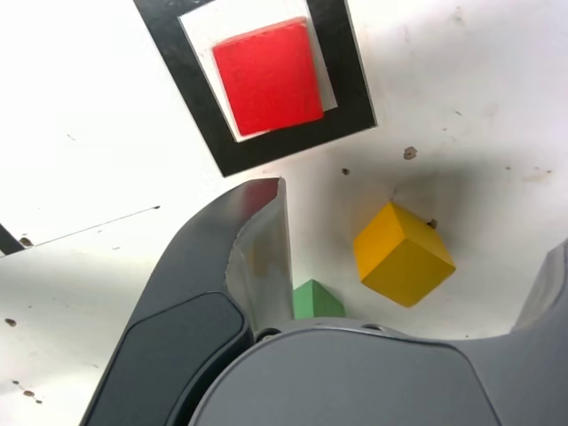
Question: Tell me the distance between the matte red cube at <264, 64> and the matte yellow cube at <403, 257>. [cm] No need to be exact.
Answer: 13 cm

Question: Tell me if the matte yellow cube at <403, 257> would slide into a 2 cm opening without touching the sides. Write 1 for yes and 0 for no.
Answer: 0

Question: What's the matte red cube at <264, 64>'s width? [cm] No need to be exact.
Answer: 4 cm

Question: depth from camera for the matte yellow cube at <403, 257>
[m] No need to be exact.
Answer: 0.20 m

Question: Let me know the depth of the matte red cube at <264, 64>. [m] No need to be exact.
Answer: 0.14 m

